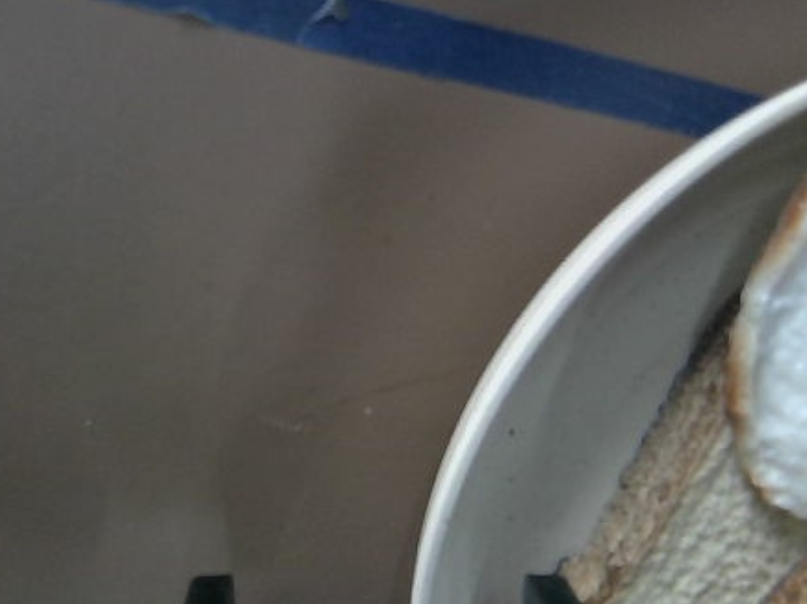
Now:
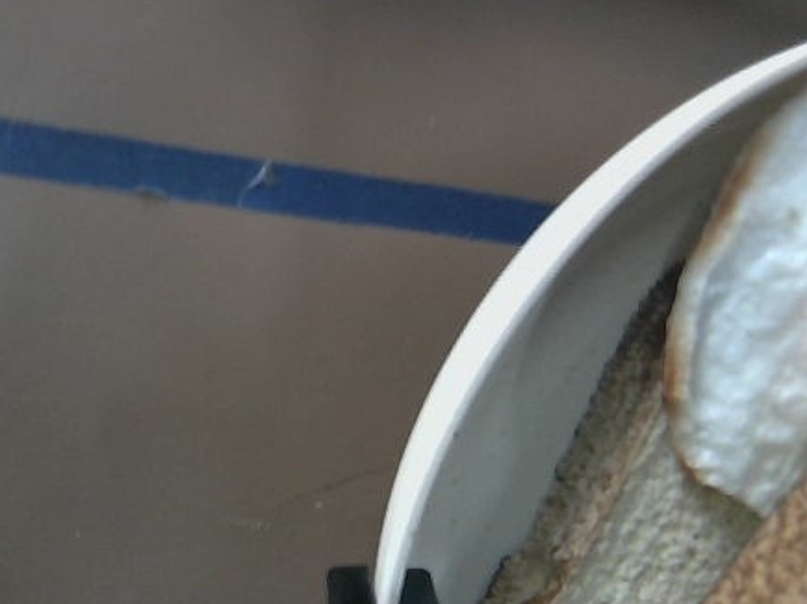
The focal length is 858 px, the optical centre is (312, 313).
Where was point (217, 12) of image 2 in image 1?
out of view
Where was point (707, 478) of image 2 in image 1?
moved
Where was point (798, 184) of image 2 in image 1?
moved
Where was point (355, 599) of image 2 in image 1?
on the gripper
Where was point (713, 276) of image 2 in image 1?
moved
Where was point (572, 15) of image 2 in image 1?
out of view
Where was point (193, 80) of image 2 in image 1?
out of view
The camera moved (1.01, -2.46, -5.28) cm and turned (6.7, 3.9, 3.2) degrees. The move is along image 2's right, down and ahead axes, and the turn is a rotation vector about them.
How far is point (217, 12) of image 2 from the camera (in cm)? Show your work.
Match in image 1: out of view, so can't triangulate
Depth by eye ≈ 18.0 cm
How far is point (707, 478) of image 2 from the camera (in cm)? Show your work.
Match in image 1: it moved, so can't triangulate
Depth by eye ≈ 16.3 cm
